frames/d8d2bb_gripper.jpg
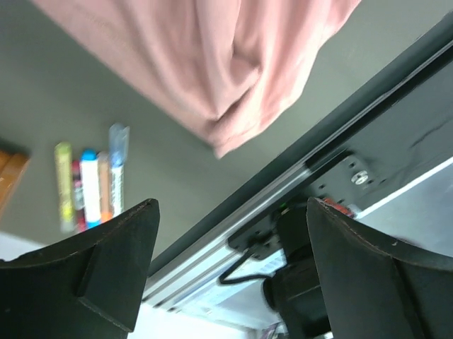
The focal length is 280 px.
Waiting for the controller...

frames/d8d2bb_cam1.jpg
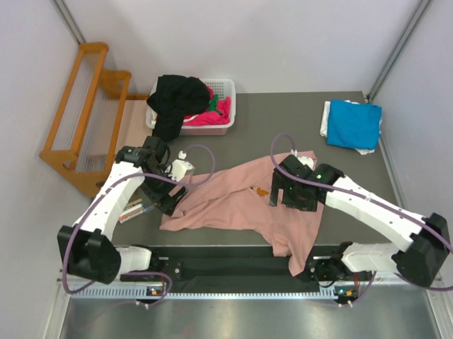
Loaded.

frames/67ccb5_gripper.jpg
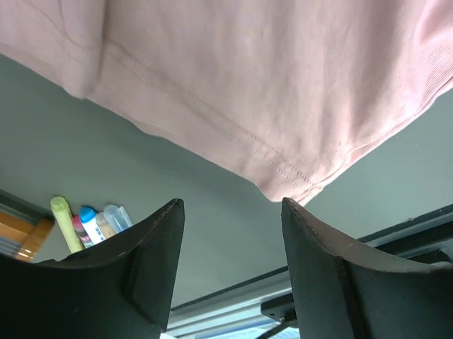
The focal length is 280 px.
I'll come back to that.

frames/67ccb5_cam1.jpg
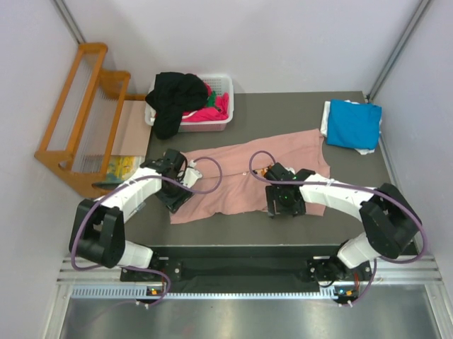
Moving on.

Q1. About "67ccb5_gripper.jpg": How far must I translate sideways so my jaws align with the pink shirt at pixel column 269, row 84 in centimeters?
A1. right by 1.8 cm

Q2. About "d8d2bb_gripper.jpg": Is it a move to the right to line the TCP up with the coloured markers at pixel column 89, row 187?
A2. nope

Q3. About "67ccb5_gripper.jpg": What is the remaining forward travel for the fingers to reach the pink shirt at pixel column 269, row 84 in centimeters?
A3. around 3.7 cm

